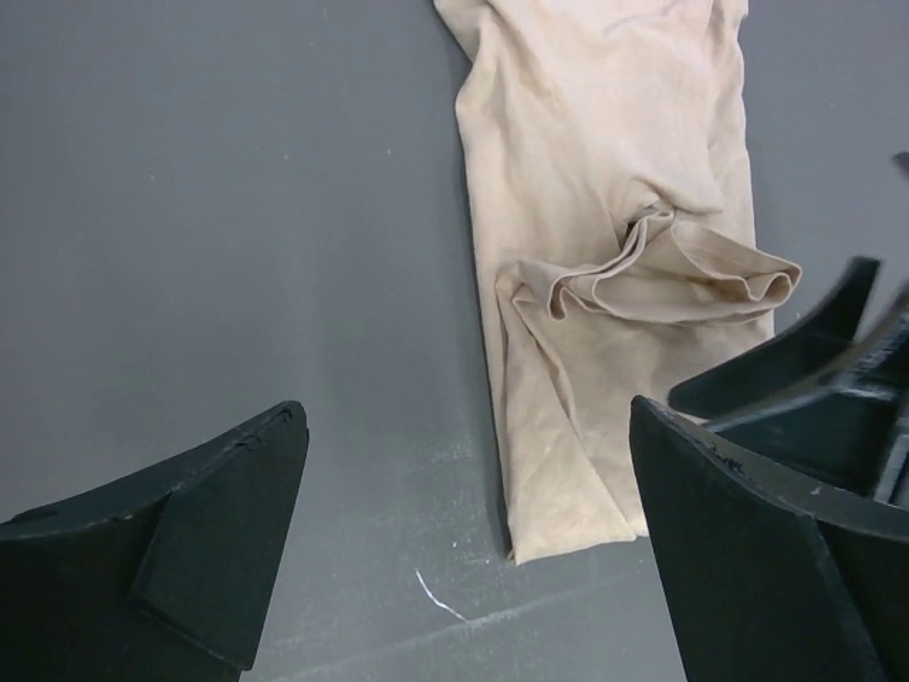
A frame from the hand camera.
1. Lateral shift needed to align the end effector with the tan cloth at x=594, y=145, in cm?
8.2 cm right to line up with the tan cloth at x=594, y=145.
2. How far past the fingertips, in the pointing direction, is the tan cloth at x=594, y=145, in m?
Estimated 0.244 m.
